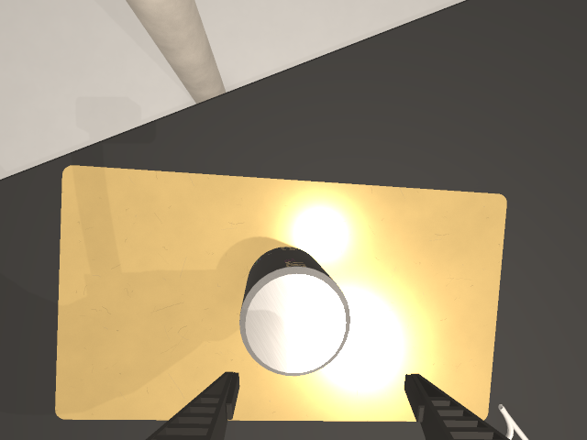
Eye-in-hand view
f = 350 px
how far away is the can at 293,313 from the camera in this shot
A rough figure will do. Reply in plain English. Answer: It's about 225 mm away.
Need depth of the point at 286,95 from the camera. A rough figure will do. Reply in plain English. Answer: I'd say 327 mm.
Taking 100 mm as the threshold, is the point at 191,198 beyond it from the camera? Answer: yes
how far away is the point at 342,383 from the camera in this shot
A rough figure will do. Reply in plain English. Answer: 345 mm from the camera.
Do you think the point at 266,292 or the point at 101,419 is closer to the camera? Reply in plain English. Answer: That would be the point at 266,292.
How far is the point at 343,205 away from the can at 293,313? A rough figure will do. Reply in plain English. Answer: I'd say 143 mm.
